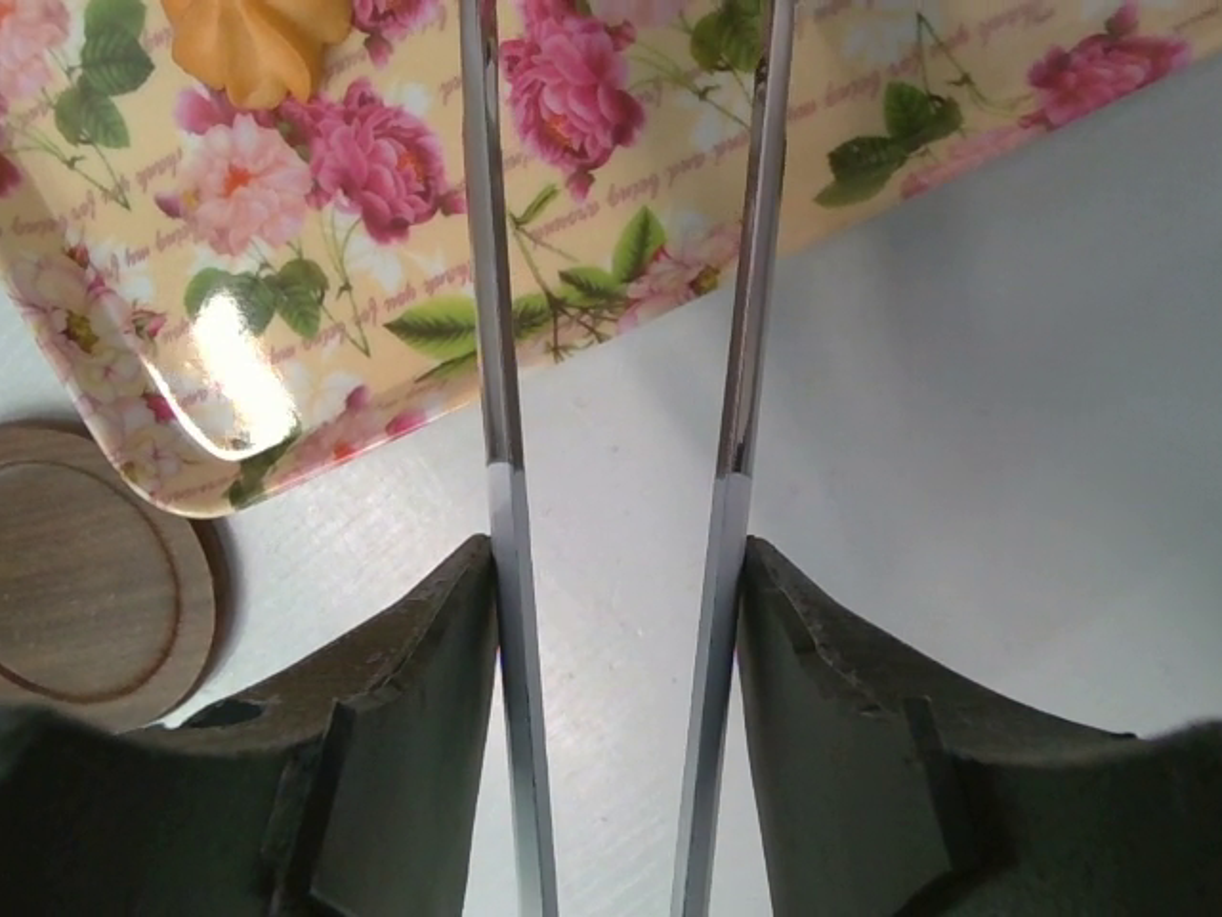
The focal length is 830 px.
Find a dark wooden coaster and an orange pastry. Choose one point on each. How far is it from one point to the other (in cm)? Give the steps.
Dark wooden coaster: pixel (58, 572), depth ≈ 21.9 cm
Orange pastry: pixel (249, 42), depth ≈ 17.5 cm
Gap in the image plane ≈ 14.0 cm
Depth gap = 21.9 - 17.5 = 4.4 cm
Total distance = √(gap in the image plane² + depth gap²) = √(14.0² + 4.4²) = 14.7 cm
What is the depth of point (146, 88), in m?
0.189
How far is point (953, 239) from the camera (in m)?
0.187
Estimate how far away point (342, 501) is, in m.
0.214
